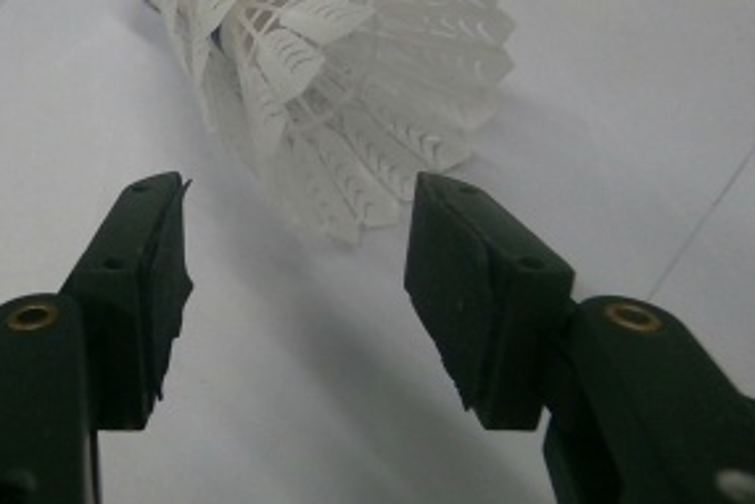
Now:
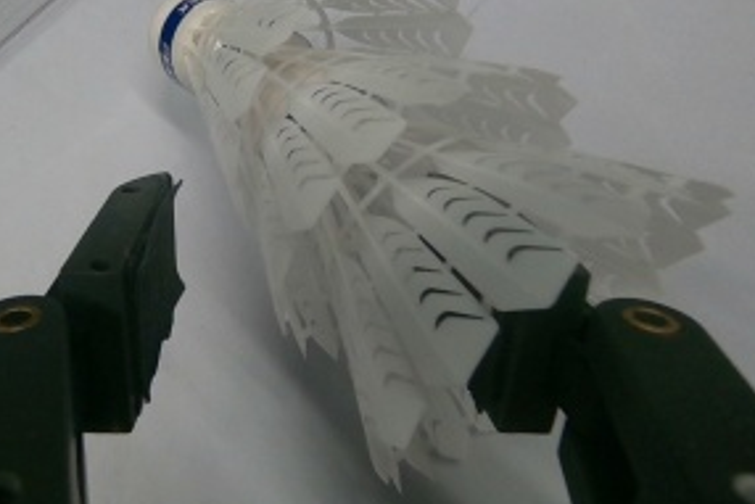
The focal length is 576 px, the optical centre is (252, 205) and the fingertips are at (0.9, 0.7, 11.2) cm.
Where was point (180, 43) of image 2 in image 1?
out of view
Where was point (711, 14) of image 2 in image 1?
out of view
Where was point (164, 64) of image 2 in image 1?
out of view
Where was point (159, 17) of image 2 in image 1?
out of view
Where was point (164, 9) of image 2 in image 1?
out of view
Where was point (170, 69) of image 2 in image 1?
out of view
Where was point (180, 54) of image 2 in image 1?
out of view
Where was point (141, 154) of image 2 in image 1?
[117, 63]
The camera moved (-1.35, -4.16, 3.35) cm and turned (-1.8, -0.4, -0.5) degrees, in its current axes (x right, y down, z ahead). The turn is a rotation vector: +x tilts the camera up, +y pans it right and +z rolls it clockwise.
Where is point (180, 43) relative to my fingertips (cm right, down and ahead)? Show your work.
Match in image 1: out of view, so can't triangulate
Estimated depth ≈ 13.8 cm
Right of the camera = (x - centre x) * depth / focal length = (180 - 252) * 13.8 / 576 = -1.7 cm
Down from the camera = (y - centre y) * depth / focal length = (43 - 205) * 13.8 / 576 = -3.9 cm
Offset = (right, down, depth) - fingertips = (-1.7, -3.9, 13.8) - (0.9, 0.7, 11.2) = (-2.6, -4.6, 2.6) cm
Between the fingers? no
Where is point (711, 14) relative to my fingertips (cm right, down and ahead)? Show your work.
Match in image 1: out of view, so can't triangulate
Estimated depth ≈ 14.0 cm
Right of the camera ≈ 11.3 cm
Down from the camera ≈ -4.7 cm
Offset = (right, down, depth) - fingertips = (11.3, -4.7, 14.0) - (0.9, 0.7, 11.2) = (10.4, -5.4, 2.8) cm
Between the fingers? no
